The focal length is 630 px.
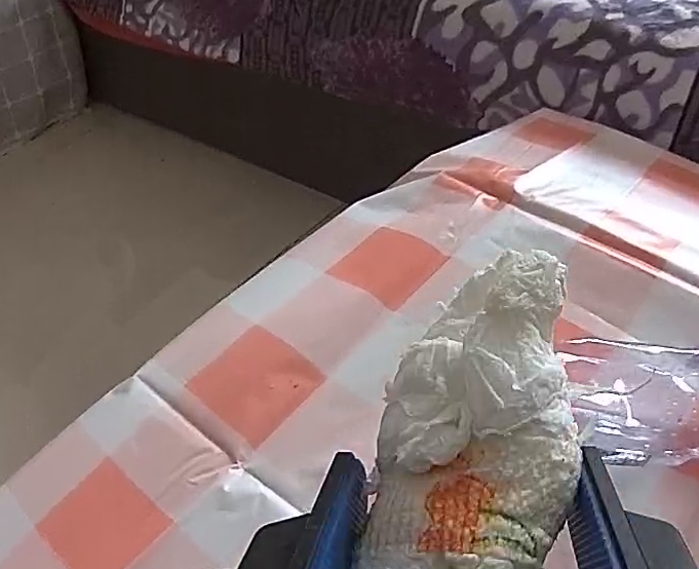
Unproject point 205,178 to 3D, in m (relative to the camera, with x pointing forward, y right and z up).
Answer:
(0.986, -0.232, 0.168)

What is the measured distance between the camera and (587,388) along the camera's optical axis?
31.4cm

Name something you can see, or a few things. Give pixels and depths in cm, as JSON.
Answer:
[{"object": "checked tablecloth", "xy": [90, 509], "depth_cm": 28.2}, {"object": "crumpled paper wad", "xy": [470, 458], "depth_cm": 10.2}]

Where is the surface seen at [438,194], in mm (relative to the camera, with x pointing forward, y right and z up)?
(439, 62, 63)

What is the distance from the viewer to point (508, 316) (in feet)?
0.369

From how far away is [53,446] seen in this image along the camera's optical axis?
311 mm

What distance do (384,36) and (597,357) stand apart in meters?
0.469

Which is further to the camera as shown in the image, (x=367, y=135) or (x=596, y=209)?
(x=367, y=135)

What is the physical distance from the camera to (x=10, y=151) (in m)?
1.133

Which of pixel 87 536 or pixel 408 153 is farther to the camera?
pixel 408 153

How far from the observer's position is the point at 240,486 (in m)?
0.289

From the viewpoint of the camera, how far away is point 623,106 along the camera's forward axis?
0.522 metres

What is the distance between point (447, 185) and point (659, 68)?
241 mm

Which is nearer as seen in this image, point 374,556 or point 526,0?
point 374,556

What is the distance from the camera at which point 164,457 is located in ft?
0.991

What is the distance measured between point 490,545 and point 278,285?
304 mm

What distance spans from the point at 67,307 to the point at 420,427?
78.9 cm

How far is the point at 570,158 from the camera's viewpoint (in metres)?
0.475
